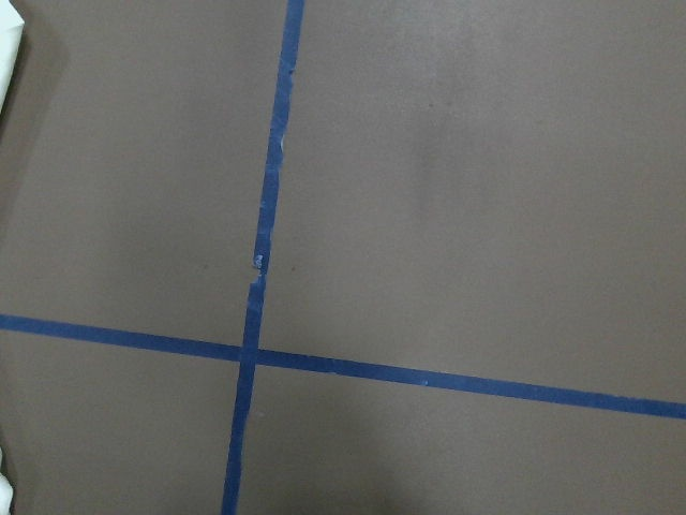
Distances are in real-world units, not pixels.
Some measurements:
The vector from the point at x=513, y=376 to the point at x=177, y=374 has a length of 212 mm.
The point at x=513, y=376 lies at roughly 310 mm from the camera.
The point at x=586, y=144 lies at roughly 300 mm from the camera.
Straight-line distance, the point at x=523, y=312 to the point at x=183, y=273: 213 mm.
